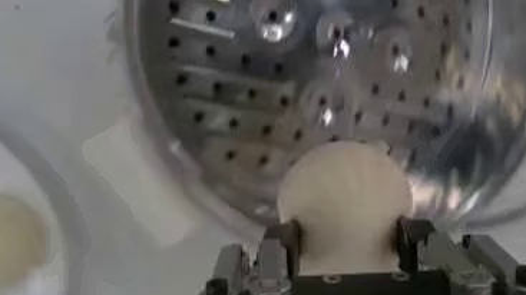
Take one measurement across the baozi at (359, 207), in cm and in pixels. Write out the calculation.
True size: about 6.3 cm
Edge pixels: (278, 207), (410, 207)
Apparent size = 410 - 278 = 132 px
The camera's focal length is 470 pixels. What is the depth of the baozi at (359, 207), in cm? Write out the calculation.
Depth = focal length * true size / apparent size = 470 * 6.3 / 132 = 22.4 cm
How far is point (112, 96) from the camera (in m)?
0.45
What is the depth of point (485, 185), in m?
0.32
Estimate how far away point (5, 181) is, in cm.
41.9
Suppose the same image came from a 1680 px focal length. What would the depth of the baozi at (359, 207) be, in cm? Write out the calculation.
Depth = focal length * true size / apparent size = 1680 * 6.3 / 132 = 80.2 cm
